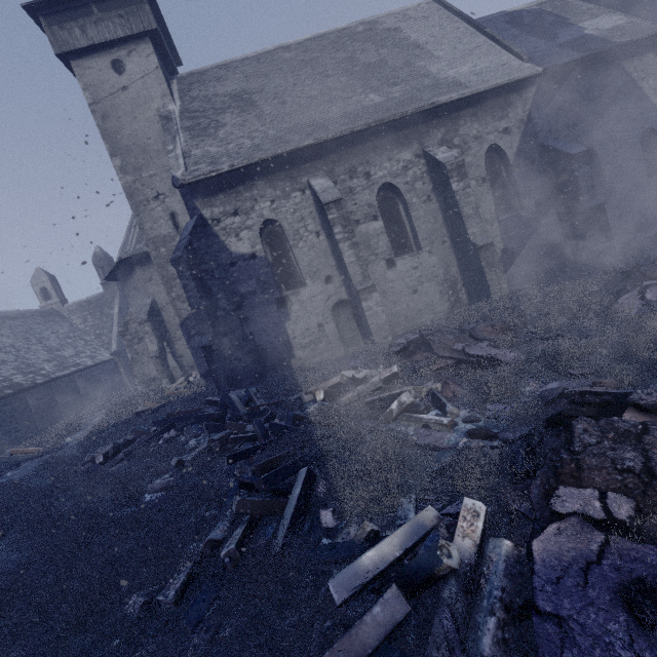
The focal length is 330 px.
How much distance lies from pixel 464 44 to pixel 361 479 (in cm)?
1679

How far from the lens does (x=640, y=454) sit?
8.03 ft

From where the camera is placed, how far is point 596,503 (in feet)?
7.63

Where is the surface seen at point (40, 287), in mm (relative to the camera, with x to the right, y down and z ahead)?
(-26954, -3796, 30750)

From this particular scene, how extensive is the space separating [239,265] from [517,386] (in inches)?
359

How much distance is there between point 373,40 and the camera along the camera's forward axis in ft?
46.0

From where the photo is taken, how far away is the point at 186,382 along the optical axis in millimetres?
15453

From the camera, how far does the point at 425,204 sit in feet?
39.1

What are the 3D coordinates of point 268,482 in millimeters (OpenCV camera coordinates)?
(-780, 2006, 4266)

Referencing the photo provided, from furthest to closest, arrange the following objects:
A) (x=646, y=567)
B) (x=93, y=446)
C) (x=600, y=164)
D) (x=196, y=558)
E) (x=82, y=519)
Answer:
(x=600, y=164)
(x=93, y=446)
(x=82, y=519)
(x=196, y=558)
(x=646, y=567)

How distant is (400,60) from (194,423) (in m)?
15.4

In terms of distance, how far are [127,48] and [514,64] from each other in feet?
47.8

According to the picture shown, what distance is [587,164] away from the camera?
1130 cm

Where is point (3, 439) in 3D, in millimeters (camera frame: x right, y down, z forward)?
(-15021, 5150, 15188)

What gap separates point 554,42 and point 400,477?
18126mm

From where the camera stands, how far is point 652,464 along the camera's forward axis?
2363 mm

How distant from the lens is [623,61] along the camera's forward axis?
502 inches

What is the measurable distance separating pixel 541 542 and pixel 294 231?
10685mm

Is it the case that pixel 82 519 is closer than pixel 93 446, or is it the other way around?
pixel 82 519

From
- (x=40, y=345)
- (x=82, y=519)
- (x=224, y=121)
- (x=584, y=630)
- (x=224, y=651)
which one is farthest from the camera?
(x=40, y=345)

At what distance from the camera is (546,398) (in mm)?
4273

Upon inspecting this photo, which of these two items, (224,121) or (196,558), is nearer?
(196,558)

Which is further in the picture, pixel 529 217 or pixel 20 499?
pixel 529 217
